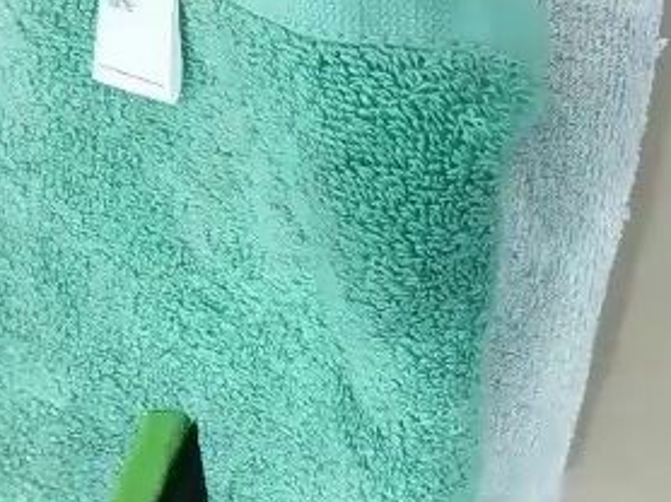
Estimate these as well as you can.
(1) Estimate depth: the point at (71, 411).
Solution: Approximately 10 in.
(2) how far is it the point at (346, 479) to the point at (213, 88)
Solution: About 4 in.
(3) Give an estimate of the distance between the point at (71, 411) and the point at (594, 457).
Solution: 6 in or so.
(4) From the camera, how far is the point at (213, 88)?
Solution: Roughly 8 in.
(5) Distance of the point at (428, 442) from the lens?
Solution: Somewhere near 8 in.
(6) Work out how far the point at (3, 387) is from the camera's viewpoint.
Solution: Around 10 in.
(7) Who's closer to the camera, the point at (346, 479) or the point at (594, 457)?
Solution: The nearer one is the point at (346, 479).
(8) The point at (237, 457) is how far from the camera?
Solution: Looks like 9 in.
